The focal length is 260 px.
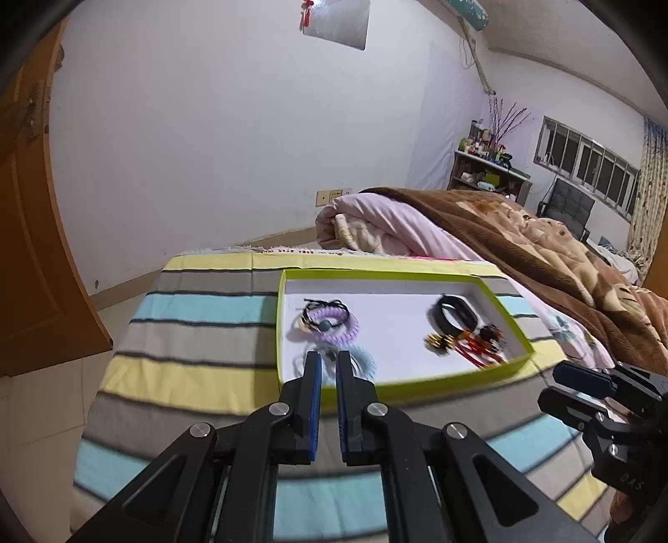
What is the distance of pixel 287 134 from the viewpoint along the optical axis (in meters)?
1.053

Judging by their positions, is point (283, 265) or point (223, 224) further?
point (223, 224)

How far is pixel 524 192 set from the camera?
1.753 meters

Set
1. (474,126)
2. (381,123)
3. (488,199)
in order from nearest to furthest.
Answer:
(488,199), (381,123), (474,126)

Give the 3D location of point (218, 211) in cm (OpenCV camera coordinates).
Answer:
(-53.1, -37.6, 107.6)

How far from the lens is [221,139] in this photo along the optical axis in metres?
0.885

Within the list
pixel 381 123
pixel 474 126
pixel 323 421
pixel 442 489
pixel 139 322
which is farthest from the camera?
pixel 474 126

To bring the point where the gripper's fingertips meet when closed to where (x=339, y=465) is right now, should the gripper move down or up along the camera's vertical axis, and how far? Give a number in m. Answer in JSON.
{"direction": "down", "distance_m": 0.094}

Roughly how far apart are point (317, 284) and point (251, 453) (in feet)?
0.843

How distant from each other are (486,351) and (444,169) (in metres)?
2.281

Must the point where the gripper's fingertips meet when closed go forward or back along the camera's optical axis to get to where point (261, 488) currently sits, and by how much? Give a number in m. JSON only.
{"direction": "back", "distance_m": 0.084}

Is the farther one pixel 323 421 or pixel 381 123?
pixel 381 123

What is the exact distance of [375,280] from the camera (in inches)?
12.53

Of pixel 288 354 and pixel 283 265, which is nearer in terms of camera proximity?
pixel 288 354

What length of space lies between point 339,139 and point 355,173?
0.262 meters

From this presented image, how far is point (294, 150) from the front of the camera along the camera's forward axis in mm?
1128

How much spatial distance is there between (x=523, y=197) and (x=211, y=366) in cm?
265.7

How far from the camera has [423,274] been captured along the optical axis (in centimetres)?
32.4

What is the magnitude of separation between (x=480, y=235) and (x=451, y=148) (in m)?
1.871

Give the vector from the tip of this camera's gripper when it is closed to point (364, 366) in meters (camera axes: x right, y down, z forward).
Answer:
(0.031, 0.034, 0.100)

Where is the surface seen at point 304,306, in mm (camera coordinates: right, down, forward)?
(-31, 17, 292)

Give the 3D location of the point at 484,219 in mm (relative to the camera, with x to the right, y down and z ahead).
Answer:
(533, -251, 751)

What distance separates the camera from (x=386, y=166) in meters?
1.570

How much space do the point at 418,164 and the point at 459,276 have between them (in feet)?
5.862

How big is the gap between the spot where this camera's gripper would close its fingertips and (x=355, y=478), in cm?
10.6

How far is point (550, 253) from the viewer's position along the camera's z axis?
2.047 feet

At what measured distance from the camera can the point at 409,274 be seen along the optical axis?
1.053 ft
